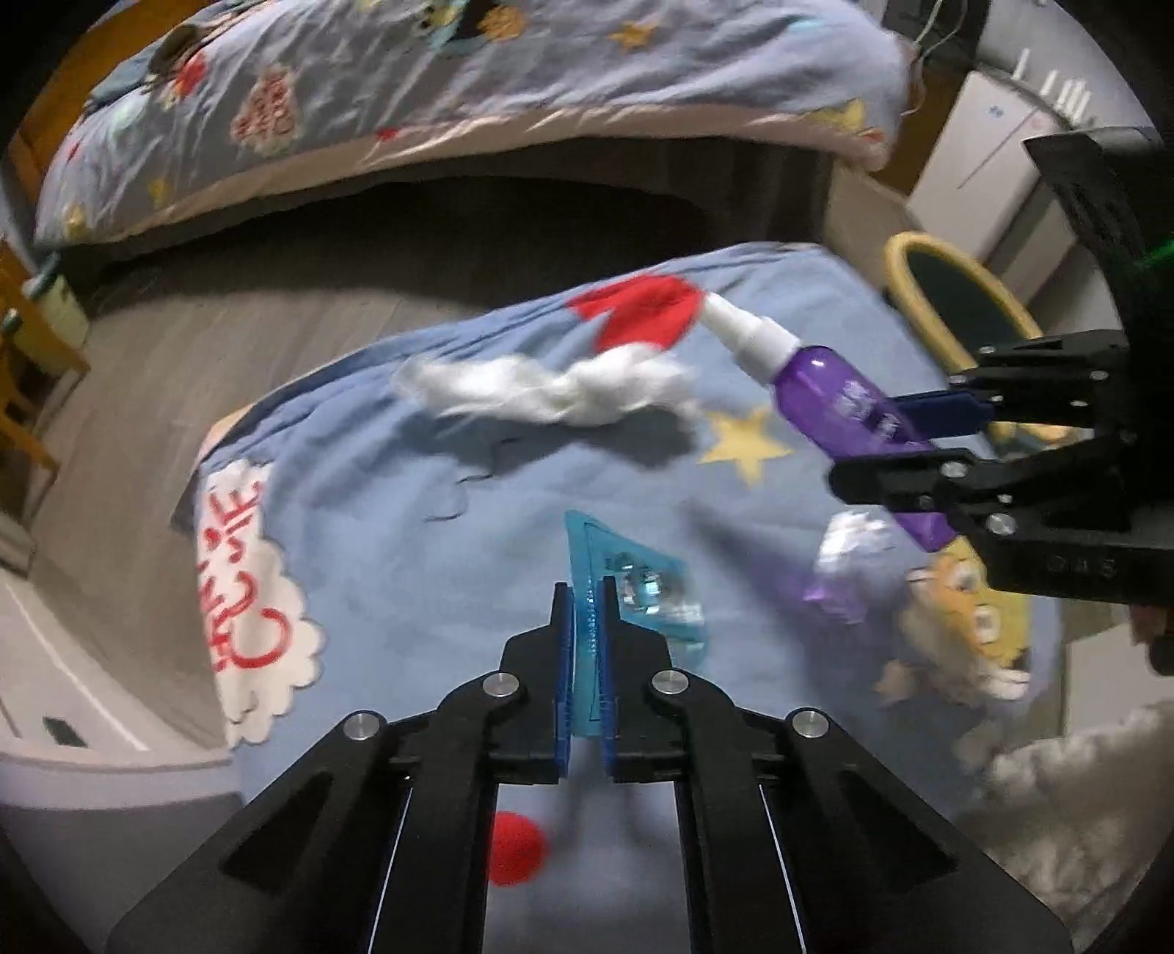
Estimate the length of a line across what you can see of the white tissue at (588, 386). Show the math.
Real size ≈ 13.9 cm
Opposite edges: (411, 397), (691, 380)
Size in the image = √((691 − 411)² + (397 − 380)²) = 281 px
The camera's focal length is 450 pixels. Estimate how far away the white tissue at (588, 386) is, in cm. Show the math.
Distance = focal length × real size / size in the image = 450 × 13.9 / 281 = 22.3 cm
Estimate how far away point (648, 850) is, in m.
0.150
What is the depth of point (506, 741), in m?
0.066
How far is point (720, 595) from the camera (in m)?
0.206
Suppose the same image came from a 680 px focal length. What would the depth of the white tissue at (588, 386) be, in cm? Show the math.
Distance = focal length × real size / size in the image = 680 × 13.9 / 281 = 33.6 cm
